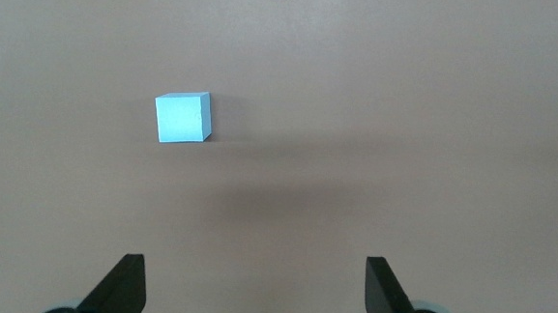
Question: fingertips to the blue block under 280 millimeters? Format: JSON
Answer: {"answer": false}

